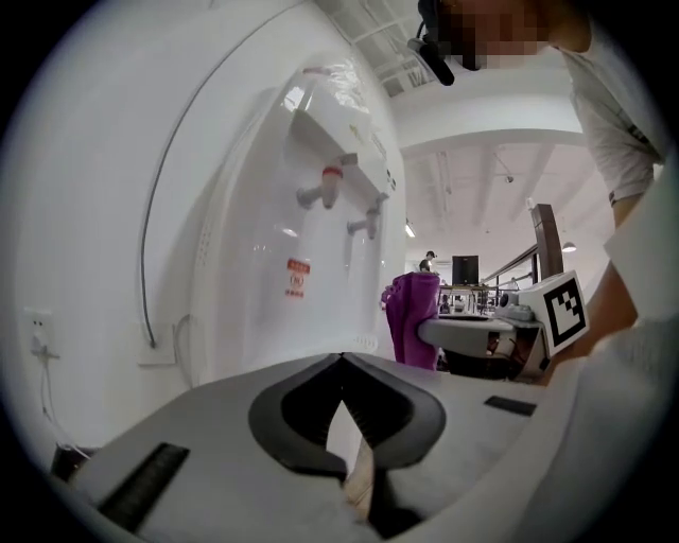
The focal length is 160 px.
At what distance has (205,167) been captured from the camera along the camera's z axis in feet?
0.866

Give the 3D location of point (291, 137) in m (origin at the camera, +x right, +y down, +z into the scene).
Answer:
(-0.062, -0.171, 0.165)

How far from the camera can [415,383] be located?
5.6 cm

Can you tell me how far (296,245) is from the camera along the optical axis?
0.630 ft

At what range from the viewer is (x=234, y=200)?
10.7 centimetres

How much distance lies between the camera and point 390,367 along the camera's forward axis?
80 mm

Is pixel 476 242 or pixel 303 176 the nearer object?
pixel 303 176

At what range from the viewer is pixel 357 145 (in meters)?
0.236

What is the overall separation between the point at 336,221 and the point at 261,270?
0.150m

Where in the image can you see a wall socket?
[37, 328]

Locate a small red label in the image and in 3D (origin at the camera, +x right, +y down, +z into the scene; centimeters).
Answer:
(299, 277), at (-5.0, 0.8, 19.6)

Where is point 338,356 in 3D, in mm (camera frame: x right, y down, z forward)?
(-1, 60, 103)

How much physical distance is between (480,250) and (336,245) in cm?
691.4

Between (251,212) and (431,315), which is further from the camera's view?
(431,315)

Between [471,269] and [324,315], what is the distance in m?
2.762

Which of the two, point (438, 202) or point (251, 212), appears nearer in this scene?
point (251, 212)

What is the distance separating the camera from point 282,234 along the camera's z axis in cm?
17.5

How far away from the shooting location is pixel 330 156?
217mm

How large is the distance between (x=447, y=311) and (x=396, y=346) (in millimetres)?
5231
